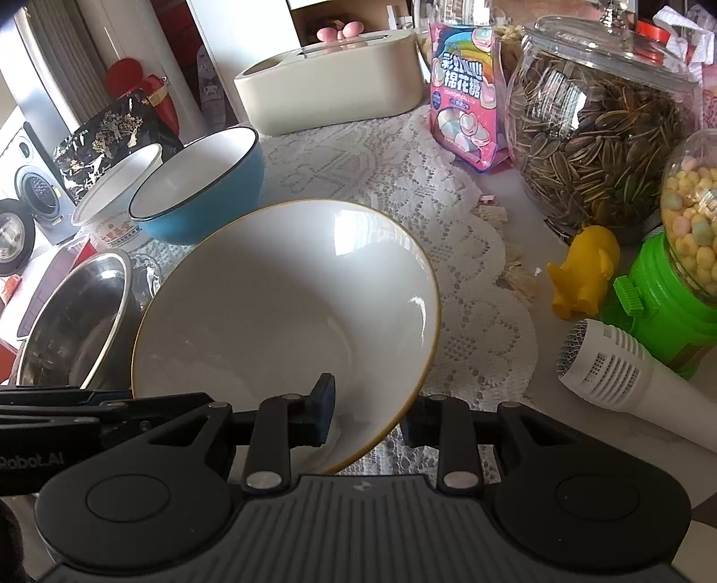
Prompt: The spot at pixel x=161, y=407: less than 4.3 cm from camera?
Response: no

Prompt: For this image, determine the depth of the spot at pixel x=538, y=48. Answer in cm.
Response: about 15.1 cm

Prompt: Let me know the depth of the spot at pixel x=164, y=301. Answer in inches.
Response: about 5.9 in

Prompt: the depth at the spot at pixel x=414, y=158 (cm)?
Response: about 29.5 cm

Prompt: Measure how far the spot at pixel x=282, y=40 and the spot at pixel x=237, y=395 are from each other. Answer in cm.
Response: about 162.8 cm

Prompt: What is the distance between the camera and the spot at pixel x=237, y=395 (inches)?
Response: about 6.1 in

